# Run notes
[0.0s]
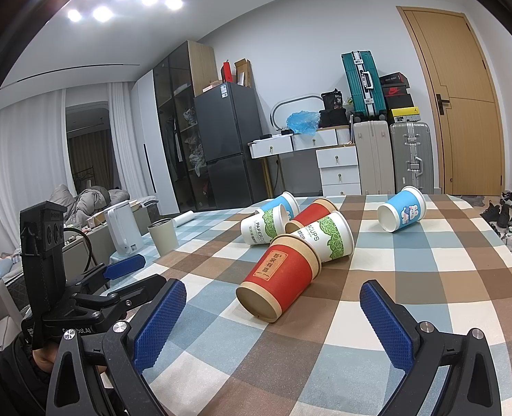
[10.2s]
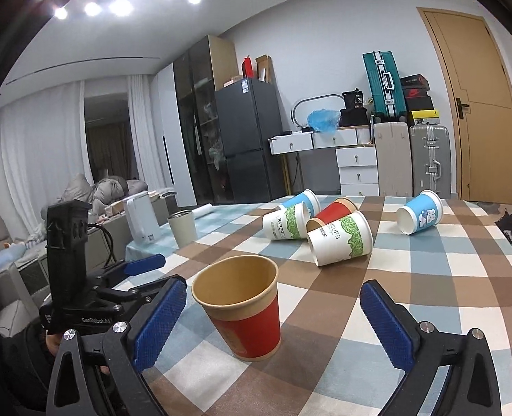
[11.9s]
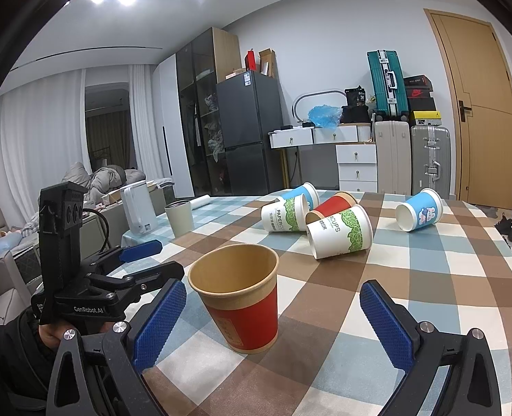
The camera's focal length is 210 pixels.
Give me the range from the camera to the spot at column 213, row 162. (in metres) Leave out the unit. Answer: 3.37
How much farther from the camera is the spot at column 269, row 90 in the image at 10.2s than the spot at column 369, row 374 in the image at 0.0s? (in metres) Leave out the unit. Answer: 2.33
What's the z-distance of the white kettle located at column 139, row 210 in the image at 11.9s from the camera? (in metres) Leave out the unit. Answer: 0.88
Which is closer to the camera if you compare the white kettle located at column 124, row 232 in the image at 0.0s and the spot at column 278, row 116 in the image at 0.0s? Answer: white kettle located at column 124, row 232 in the image at 0.0s
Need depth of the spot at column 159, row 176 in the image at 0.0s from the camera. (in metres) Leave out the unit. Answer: 3.78
